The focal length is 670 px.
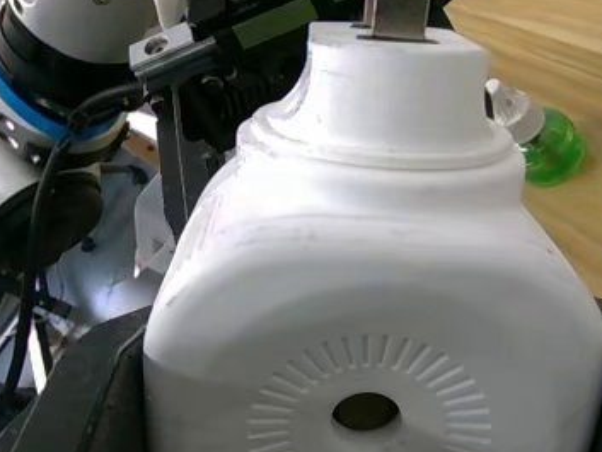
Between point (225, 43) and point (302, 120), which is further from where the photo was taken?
point (225, 43)

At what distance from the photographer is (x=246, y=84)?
15.8 centimetres

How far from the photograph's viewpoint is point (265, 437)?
0.08 metres

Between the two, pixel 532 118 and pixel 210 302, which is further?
pixel 532 118

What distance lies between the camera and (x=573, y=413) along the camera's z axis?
7.9 cm

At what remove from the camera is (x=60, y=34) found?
254 mm

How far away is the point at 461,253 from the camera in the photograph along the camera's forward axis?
7.1 cm

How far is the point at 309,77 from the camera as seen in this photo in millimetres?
81

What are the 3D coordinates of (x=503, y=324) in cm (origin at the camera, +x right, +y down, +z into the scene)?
(2.3, 1.1, 7.4)

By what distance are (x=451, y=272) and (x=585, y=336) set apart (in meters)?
0.02

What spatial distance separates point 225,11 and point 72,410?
101 mm

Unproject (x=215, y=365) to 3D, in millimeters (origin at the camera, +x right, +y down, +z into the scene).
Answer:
(-10, 16, 76)

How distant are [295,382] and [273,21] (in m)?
0.10

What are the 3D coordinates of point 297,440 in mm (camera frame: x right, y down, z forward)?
(0, 27, 82)

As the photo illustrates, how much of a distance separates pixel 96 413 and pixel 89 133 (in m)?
0.24

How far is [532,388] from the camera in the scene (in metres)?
0.08

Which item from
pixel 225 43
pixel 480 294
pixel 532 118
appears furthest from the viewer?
pixel 532 118

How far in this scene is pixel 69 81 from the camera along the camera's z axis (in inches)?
10.72

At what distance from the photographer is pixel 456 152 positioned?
0.08 meters

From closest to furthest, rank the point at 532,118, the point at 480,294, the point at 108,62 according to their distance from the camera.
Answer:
the point at 480,294 → the point at 108,62 → the point at 532,118

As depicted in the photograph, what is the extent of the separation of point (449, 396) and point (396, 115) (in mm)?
34

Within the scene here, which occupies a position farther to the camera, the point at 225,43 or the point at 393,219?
the point at 225,43
